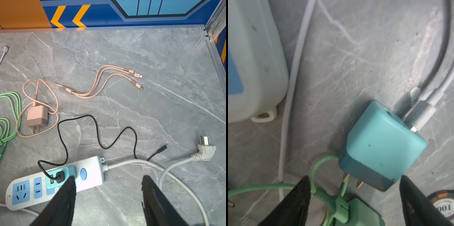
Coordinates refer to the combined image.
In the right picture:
For the fingertips to meet the green plug seen at (361,213), what sideways, vertical and forward/back shift is required?
A) right: 4 mm, then down: 39 mm, then back: 1 mm
B) right: 4 mm, then up: 39 mm, then back: 1 mm
A)
